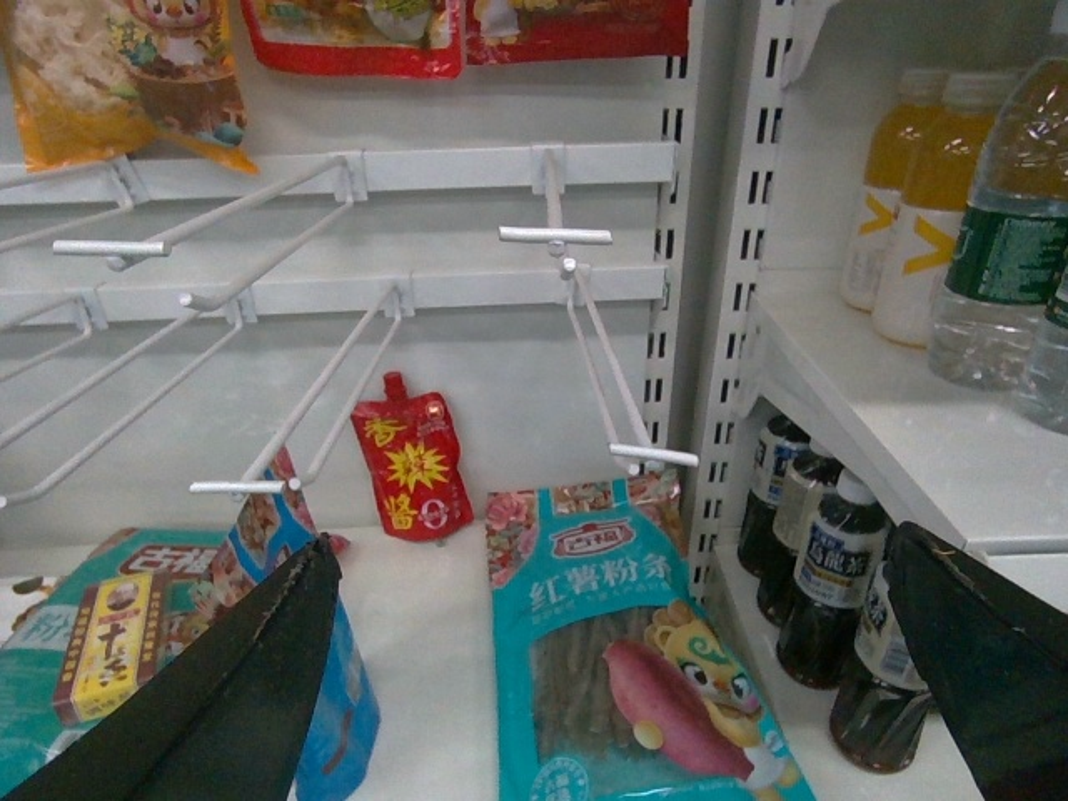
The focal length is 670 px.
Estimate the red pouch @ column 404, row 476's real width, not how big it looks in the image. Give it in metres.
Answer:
0.092 m
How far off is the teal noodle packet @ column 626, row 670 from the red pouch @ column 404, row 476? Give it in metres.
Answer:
0.292 m
